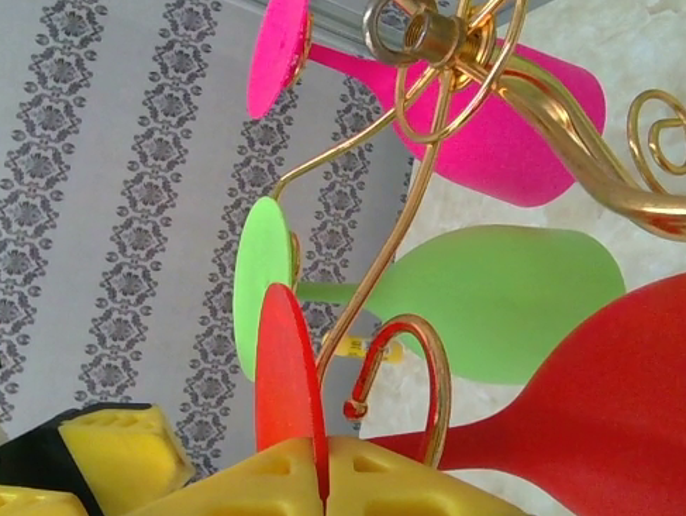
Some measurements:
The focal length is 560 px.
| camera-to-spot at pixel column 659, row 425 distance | 11.6 centimeters. |
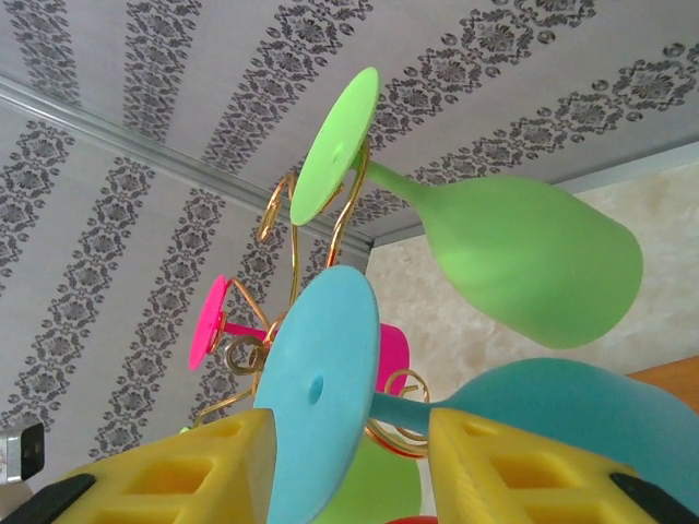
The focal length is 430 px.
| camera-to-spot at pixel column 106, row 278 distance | 73.1 centimeters. |
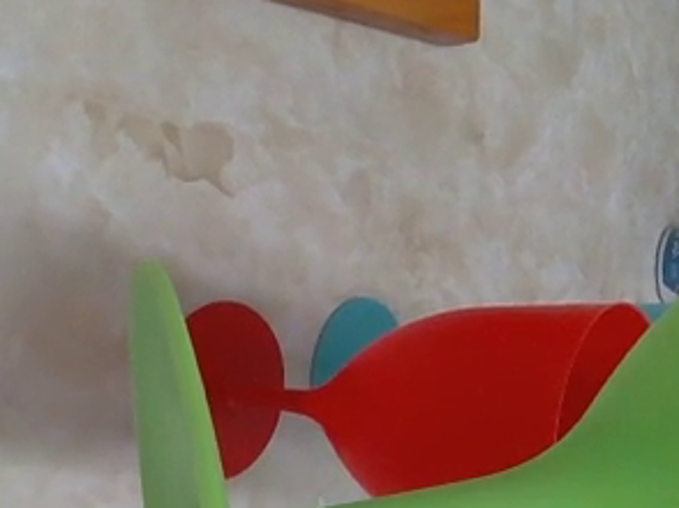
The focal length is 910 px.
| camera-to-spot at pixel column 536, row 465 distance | 12.4 centimeters. |
